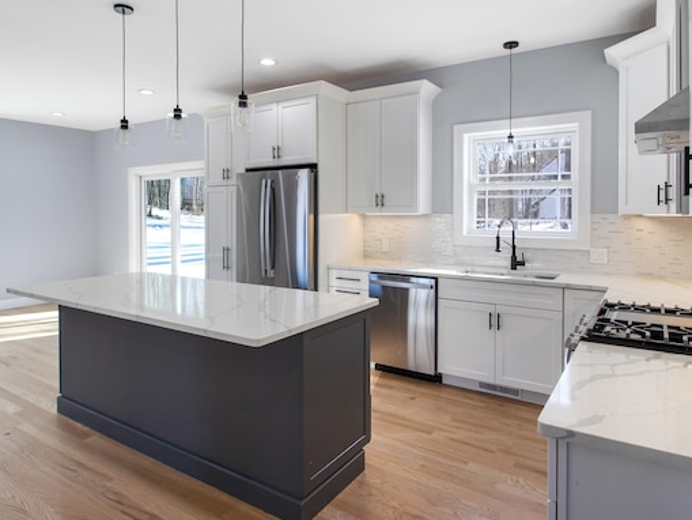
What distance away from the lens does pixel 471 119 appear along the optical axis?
157 inches

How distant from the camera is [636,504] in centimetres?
97

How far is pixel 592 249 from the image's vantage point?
360cm

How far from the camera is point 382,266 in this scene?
3.99 m

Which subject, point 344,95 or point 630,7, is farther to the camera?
point 344,95

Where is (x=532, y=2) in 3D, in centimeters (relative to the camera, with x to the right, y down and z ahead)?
(115, -160, 291)

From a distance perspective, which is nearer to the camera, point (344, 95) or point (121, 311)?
point (121, 311)

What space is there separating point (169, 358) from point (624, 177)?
2970 millimetres

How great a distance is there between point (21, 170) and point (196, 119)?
8.79 ft

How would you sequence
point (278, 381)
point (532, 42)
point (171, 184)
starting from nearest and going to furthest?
point (278, 381)
point (532, 42)
point (171, 184)

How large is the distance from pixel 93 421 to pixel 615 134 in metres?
4.04

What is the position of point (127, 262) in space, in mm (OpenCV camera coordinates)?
(-3265, 28, 7039)

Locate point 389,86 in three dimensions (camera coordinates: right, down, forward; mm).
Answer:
(368, -1472, 3996)

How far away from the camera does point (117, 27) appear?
329 centimetres

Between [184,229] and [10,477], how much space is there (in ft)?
14.9

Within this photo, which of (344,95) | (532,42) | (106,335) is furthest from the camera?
(344,95)

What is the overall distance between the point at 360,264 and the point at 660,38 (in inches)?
98.9

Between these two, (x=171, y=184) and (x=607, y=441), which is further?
(x=171, y=184)

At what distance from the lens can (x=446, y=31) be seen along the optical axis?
11.1 ft

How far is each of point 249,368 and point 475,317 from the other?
189 centimetres

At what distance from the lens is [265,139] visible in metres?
4.38

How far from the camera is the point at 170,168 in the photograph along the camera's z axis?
21.1ft

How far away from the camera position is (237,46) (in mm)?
3669
